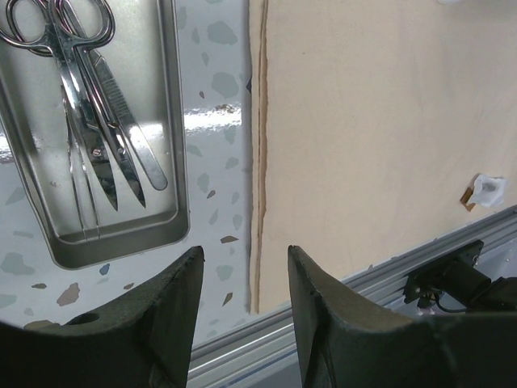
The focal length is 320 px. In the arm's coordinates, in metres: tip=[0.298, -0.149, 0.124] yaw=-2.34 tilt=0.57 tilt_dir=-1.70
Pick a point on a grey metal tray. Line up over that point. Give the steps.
Grey metal tray: at (140, 56)
Where the gripper would land: (181, 163)
Error right in the image ≈ -0.017 m
Error up in the image ≈ 0.074 m
Image right, in the arm's axes = (cos(yaw), sin(yaw)) = (cos(-2.34), sin(-2.34)) = (-0.696, -0.718)
Image up, in the arm's axes = (-sin(yaw), cos(yaw)) = (0.718, -0.696)
Move = error right · image right + error up · image up = -0.017 · (-0.696, -0.718) + 0.074 · (0.718, -0.696) = (0.065, -0.039) m
Target = tip + move = (0.298, -0.149) + (0.065, -0.039) = (0.363, -0.188) m
Length of the move = √(0.065² + (-0.039)²) = 0.076 m
Lined up already (within 0.02 m)? 0.076 ≥ 0.02, so no
